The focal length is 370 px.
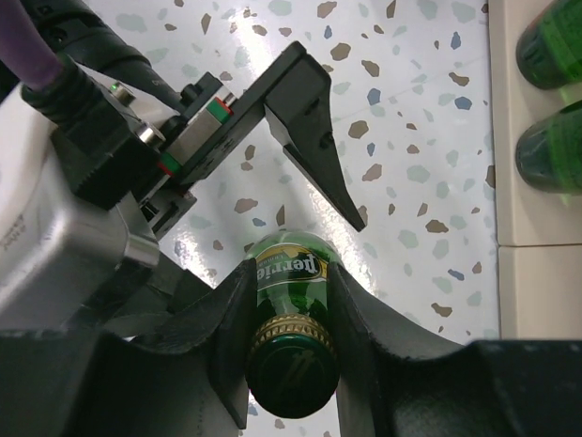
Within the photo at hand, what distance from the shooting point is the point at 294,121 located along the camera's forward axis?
12.4 centimetres

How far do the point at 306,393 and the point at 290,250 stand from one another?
8.4 cm

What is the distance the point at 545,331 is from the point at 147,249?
1.121 ft

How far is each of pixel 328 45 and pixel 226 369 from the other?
312 millimetres

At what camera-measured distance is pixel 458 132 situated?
0.330 m

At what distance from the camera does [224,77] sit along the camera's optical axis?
326mm

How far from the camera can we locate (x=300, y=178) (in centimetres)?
32.5

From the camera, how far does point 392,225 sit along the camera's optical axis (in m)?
0.326

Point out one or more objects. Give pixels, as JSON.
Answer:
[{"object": "green glass bottle", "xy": [288, 276]}]

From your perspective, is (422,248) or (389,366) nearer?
(389,366)

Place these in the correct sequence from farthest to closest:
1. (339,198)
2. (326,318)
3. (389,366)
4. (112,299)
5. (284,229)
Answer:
(284,229), (339,198), (326,318), (112,299), (389,366)

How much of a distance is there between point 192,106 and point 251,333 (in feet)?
0.255

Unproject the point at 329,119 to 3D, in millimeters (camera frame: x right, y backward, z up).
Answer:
(15, -144, 38)

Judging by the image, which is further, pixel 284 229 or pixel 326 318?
pixel 284 229

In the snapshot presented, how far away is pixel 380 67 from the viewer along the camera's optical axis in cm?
33.0

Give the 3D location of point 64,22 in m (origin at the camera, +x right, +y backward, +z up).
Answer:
(-0.084, -0.138, 0.073)

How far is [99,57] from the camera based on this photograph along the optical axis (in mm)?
140

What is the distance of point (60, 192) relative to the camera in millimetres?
62
